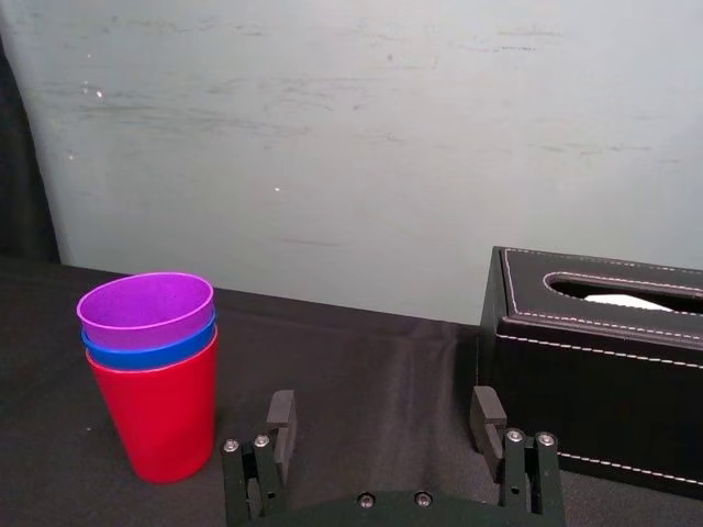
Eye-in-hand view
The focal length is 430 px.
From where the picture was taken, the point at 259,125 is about 0.688m away.
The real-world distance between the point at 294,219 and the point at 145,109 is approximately 0.309m.
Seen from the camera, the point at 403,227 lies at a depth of 0.696m.
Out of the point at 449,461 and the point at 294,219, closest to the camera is the point at 449,461.
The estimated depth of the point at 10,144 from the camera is 0.727m.
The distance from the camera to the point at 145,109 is 0.718m.
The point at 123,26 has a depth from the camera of 0.676m.
